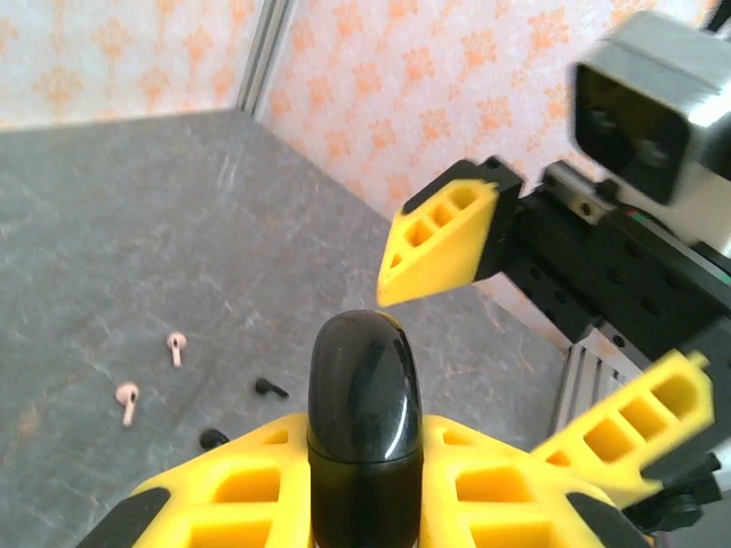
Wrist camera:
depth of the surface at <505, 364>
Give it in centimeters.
60.1 cm
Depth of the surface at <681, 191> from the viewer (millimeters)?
130 mm
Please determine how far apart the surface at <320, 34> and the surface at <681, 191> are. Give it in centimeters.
74.5 cm
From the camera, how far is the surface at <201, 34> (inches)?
27.1 in
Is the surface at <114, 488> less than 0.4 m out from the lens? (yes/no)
yes
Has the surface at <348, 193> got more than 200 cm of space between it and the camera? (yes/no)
no
